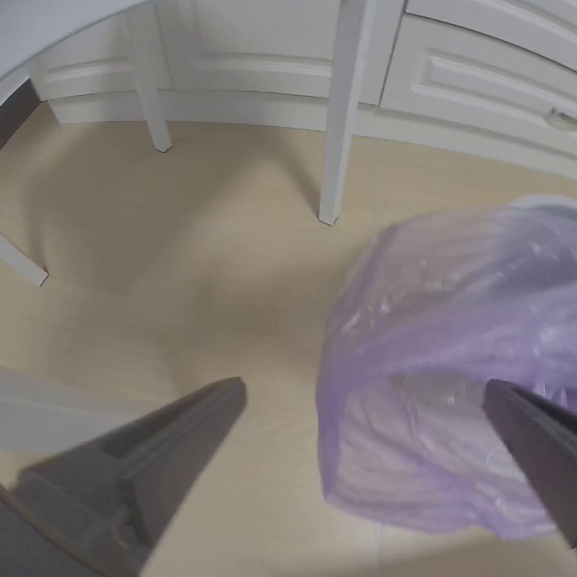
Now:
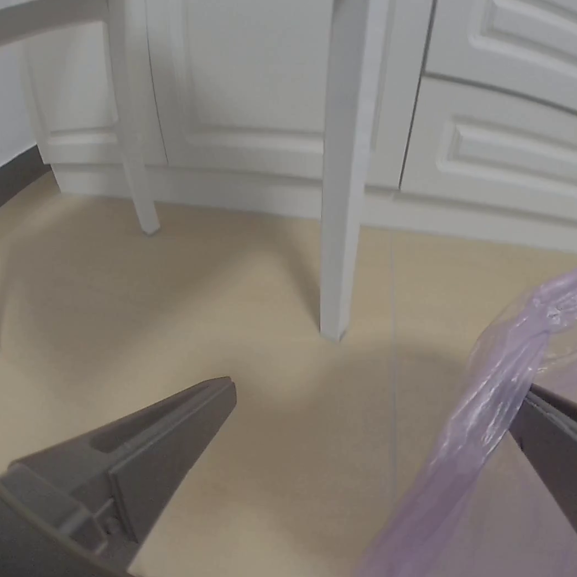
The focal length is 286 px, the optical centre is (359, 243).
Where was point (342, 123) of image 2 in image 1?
[343, 77]
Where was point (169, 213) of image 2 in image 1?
[177, 130]
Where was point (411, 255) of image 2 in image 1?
[387, 161]
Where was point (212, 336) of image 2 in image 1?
[237, 227]
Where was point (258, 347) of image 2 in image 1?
[274, 232]
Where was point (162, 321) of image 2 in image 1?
[195, 221]
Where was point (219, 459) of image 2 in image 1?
[257, 311]
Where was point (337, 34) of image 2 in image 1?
[343, 20]
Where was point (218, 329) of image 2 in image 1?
[241, 221]
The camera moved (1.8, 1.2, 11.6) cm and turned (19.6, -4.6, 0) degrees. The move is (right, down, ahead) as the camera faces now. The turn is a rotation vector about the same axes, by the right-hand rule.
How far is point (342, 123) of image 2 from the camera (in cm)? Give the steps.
In image 1: (343, 77)
Lens distortion: too large to triangulate
Depth by eye ≈ 18.0 cm
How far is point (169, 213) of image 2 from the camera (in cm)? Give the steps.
In image 1: (177, 130)
Lens distortion: too large to triangulate
Depth by eye ≈ 47.8 cm
